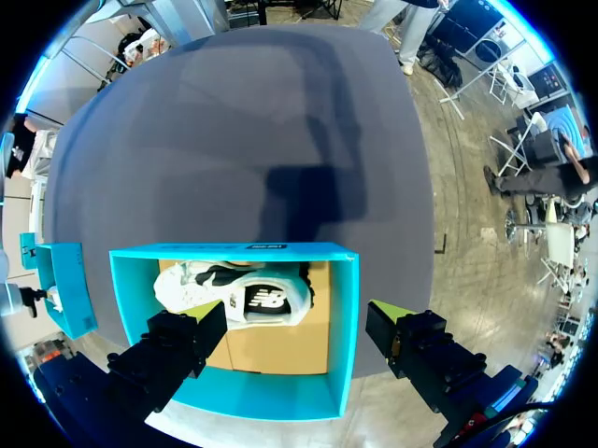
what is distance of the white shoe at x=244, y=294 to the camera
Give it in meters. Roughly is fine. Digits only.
0.25

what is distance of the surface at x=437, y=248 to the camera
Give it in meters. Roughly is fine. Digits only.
1.16

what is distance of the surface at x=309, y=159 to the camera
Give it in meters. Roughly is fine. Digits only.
0.35

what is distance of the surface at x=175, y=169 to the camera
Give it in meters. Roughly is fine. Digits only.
0.35

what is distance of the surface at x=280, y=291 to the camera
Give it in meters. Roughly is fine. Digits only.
0.30

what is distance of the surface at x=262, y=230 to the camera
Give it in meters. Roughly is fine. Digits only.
0.35

